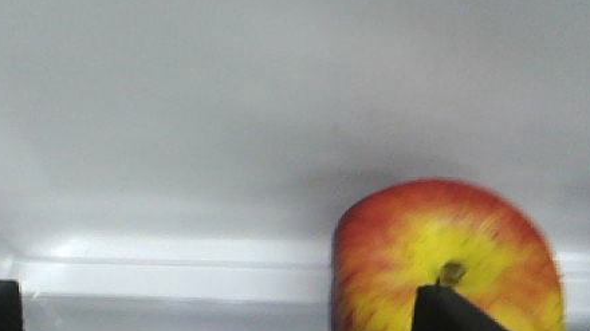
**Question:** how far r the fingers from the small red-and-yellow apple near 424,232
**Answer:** 9.1 centimeters

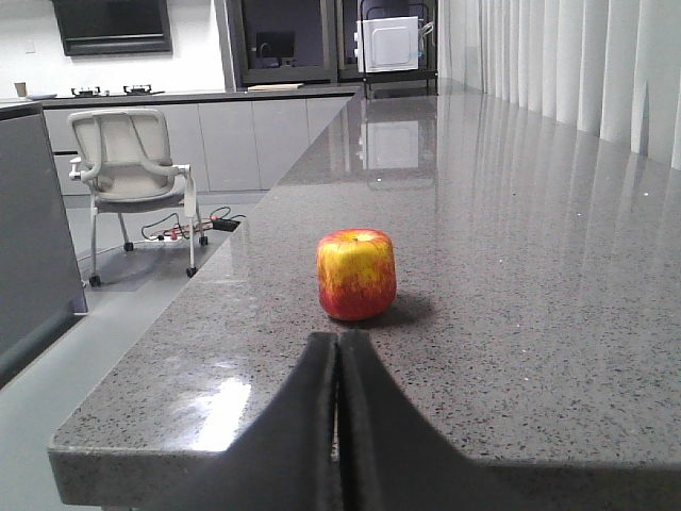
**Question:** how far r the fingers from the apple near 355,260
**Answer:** 27.6 centimeters

